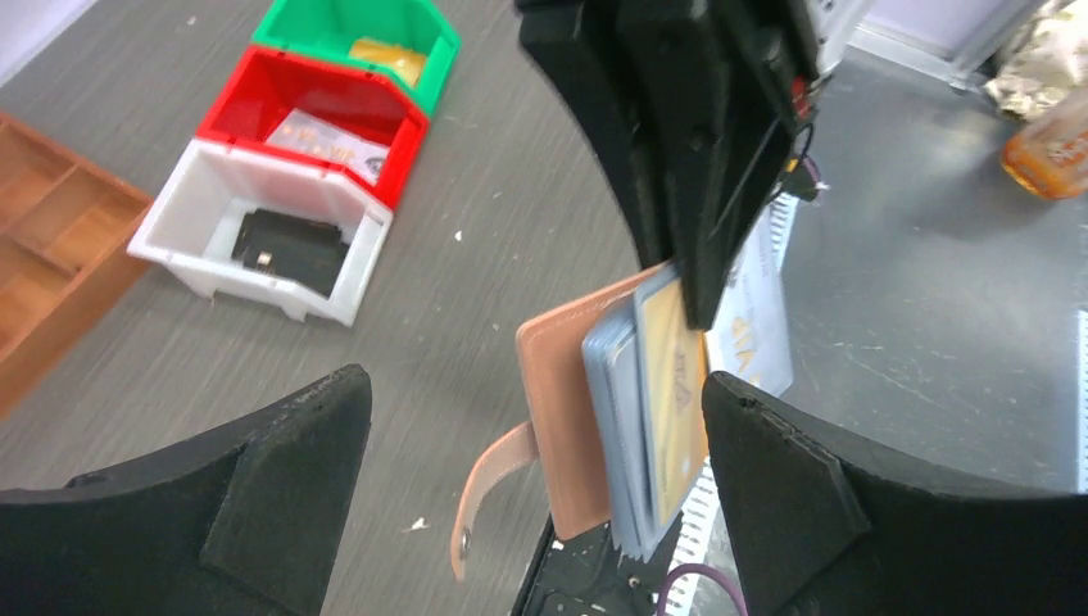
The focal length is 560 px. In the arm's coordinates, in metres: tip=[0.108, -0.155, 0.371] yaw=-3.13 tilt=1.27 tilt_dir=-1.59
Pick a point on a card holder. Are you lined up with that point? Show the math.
Card holder: at (557, 436)
Going straight down, the gripper lands at: (524, 409)
Gap right in the image ≈ 0.013 m
Gap up in the image ≈ -0.006 m
Image right, in the arm's axes = (cos(yaw), sin(yaw)) = (cos(-3.13), sin(-3.13)) = (-1.000, -0.012)
Image up, in the arm's axes = (-sin(yaw), cos(yaw)) = (0.012, -1.000)
Move = gap right × image right + gap up × image up = 0.013 × (-1.000, -0.012) + (-0.006) × (0.012, -1.000) = (-0.013, 0.006) m
Target = tip + move = (0.108, -0.155) + (-0.013, 0.006) = (0.095, -0.149) m
Distance to move = √((-0.013)² + 0.006²) = 0.014 m
Lined up (within 0.02 m)? 0.014 < 0.02, so yes
